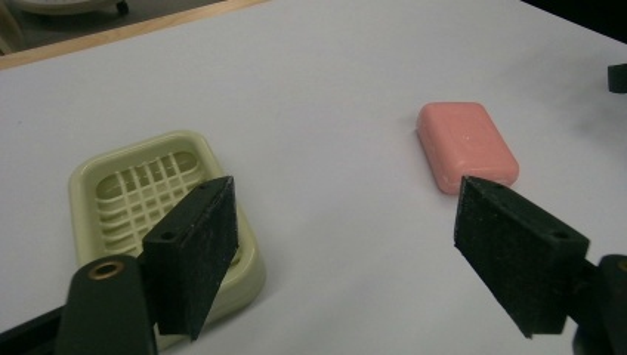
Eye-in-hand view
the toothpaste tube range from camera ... Toothpaste tube not visible.
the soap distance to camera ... 0.227 m.
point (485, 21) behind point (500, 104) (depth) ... 0.103 m.
